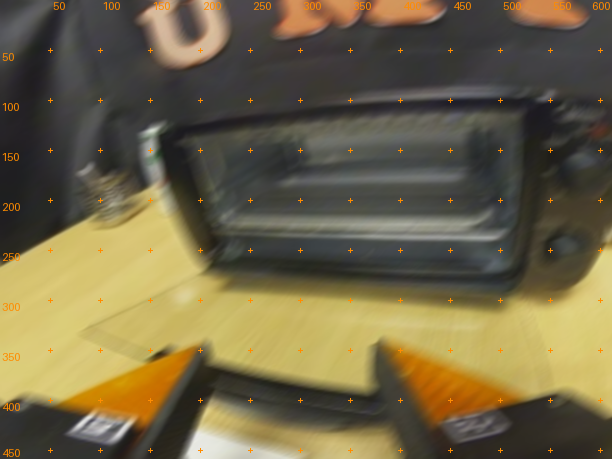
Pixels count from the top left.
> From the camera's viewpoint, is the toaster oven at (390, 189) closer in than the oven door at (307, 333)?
no
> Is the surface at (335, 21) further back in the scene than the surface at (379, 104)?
yes
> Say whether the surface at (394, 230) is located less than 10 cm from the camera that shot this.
no
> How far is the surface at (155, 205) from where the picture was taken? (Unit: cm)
68.3 cm
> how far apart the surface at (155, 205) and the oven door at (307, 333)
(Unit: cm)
53.5 cm
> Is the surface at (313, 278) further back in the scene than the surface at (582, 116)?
yes
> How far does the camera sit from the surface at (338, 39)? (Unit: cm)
71.2 cm
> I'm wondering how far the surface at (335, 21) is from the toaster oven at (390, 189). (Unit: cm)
58.9 cm
